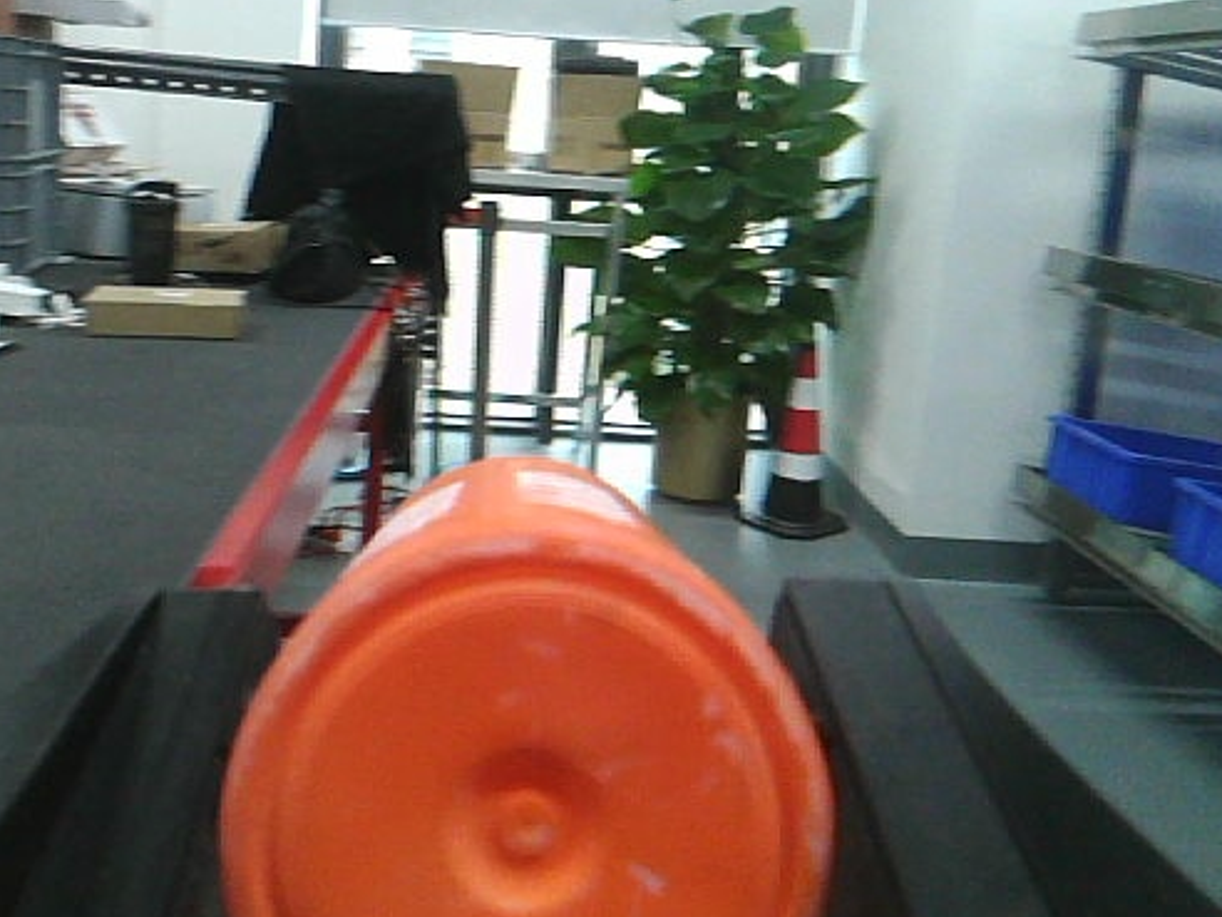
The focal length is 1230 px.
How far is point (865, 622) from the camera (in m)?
0.104
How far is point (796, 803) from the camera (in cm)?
8.7
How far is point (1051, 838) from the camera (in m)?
0.082
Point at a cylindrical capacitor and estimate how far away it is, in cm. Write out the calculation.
Location: (527, 769)
Endpoints: (247, 709), (805, 709)
Size in pixels = 805 - 247 = 558 px
Real size ≈ 4.1 cm
Distance from the camera = focal length * real size / size in pixels = 1230 * 4.1 / 558 = 9.0 cm
